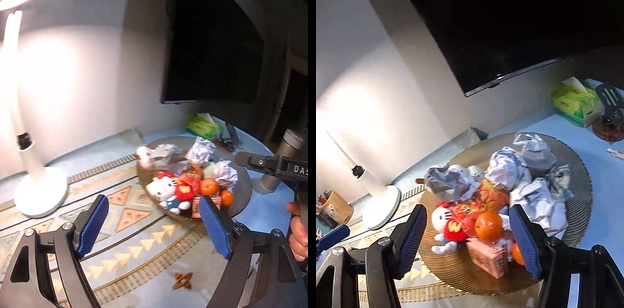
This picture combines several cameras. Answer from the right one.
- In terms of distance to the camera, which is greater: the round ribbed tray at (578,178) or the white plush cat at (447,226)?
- the white plush cat
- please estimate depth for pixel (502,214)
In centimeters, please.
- 20.6 cm
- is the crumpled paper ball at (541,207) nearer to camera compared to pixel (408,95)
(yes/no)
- yes
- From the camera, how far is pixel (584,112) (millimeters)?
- 319 mm
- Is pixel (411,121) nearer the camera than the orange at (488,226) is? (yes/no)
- no
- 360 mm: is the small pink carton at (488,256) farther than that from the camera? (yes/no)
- no
